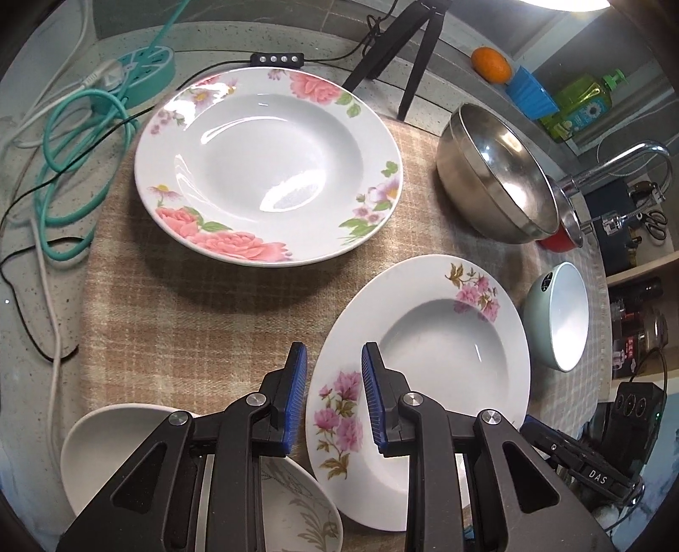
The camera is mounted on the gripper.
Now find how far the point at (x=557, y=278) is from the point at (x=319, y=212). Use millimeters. 244 millimetres
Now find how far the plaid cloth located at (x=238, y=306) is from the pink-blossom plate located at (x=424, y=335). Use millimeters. 121 millimetres
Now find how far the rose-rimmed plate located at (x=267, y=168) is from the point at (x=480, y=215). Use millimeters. 169 millimetres
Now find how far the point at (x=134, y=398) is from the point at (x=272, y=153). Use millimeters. 190 millimetres
